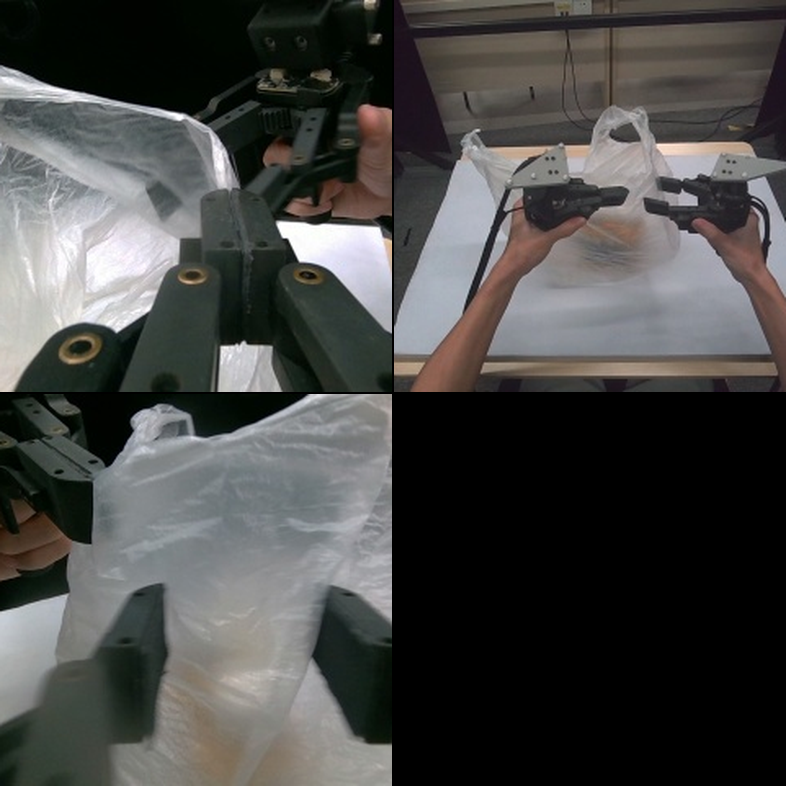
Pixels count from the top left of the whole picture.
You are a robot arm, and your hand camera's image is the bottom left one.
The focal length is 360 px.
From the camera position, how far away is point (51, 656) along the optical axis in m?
0.461

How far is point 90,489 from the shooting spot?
0.369ft

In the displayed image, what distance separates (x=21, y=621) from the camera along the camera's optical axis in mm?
531

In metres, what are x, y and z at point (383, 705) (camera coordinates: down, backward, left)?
(0.024, -0.072, -0.039)

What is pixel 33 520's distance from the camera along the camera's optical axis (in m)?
0.189

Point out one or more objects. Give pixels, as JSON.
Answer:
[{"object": "bag", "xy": [255, 542]}]

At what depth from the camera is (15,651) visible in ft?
1.559

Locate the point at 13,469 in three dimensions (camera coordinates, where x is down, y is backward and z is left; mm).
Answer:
(-43, -127, 64)

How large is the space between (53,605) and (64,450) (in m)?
0.485

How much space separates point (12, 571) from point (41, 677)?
0.238 metres

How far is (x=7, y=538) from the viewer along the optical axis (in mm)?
195

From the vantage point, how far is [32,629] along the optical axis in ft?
1.684

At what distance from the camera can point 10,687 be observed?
0.417m
